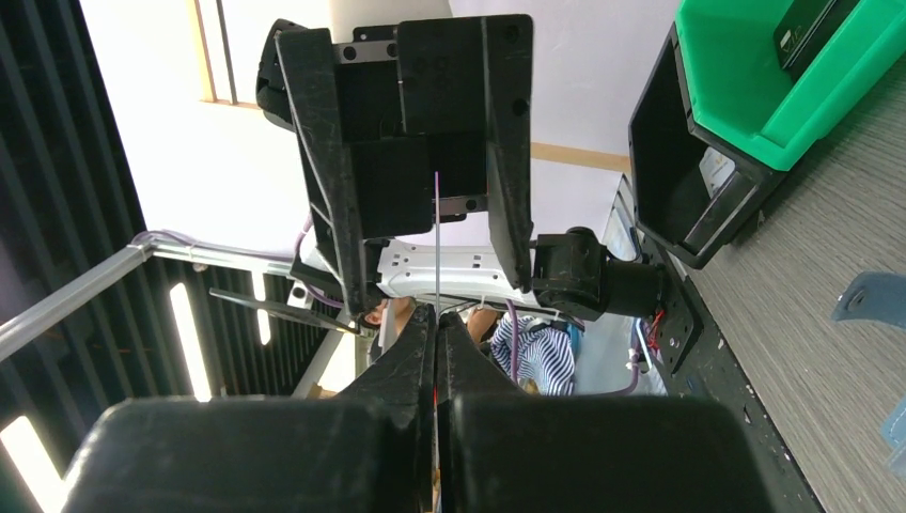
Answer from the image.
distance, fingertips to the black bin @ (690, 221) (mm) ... 361
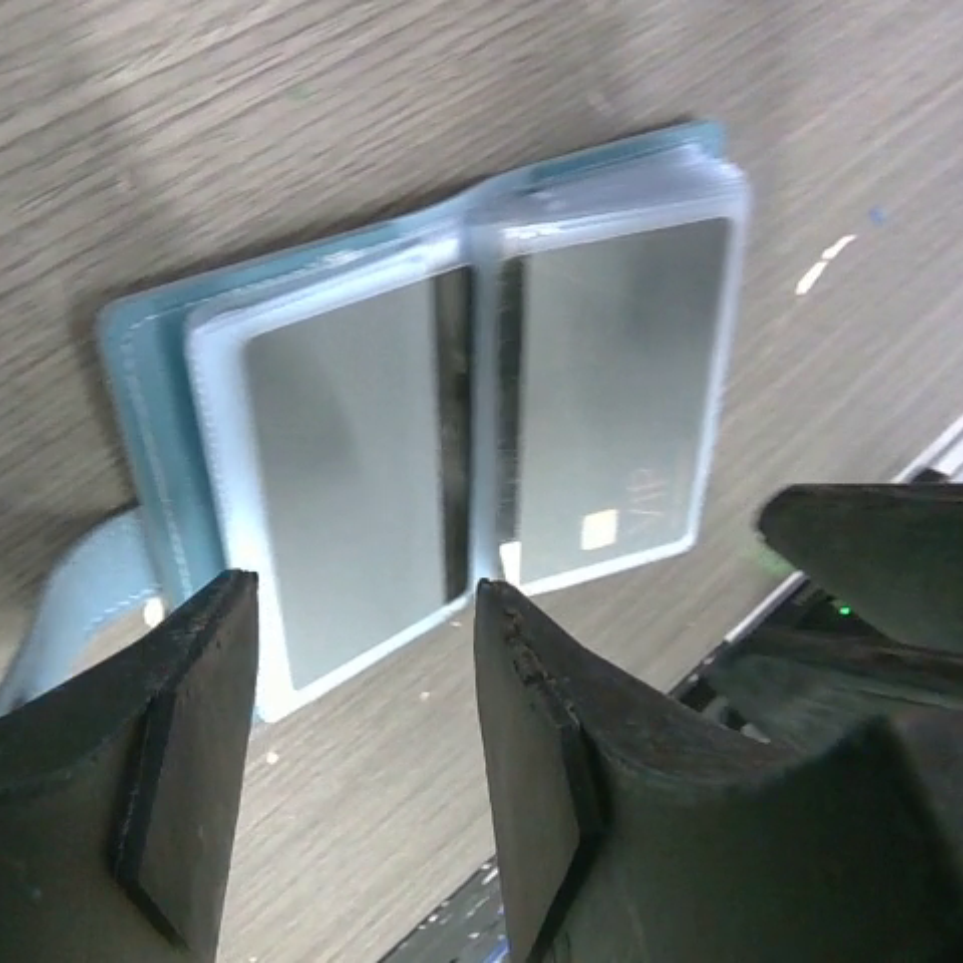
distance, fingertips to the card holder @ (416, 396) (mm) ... 45
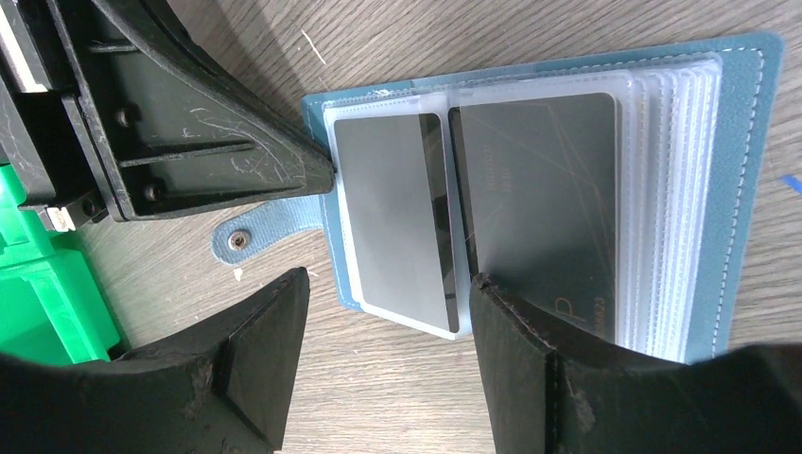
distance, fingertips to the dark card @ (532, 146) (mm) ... 69
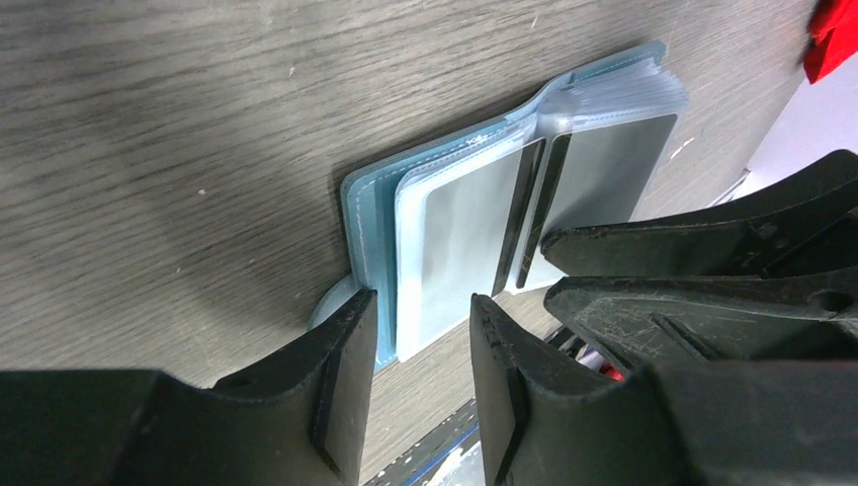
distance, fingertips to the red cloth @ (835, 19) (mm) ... 410
